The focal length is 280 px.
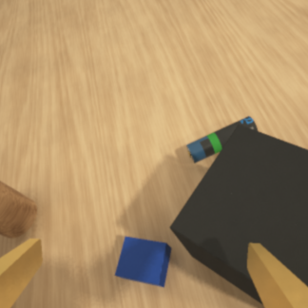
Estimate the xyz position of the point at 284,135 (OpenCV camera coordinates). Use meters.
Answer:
(0.132, -0.019, 0.275)

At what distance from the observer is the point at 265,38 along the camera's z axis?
0.353m

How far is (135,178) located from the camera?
29.8 cm

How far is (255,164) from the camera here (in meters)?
0.173

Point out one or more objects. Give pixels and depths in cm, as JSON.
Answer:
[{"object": "block", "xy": [143, 261], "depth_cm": 22.9}, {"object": "box", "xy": [275, 211], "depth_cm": 15.5}, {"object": "battery", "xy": [216, 141], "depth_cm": 27.0}]

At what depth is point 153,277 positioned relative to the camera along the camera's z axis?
221 mm

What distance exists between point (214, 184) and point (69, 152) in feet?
0.733

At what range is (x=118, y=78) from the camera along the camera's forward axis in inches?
15.43

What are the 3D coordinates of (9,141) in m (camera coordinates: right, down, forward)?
(-0.199, -0.017, 0.386)

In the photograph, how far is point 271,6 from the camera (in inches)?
15.06

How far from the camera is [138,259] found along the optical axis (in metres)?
0.231

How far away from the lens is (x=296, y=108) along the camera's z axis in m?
0.287
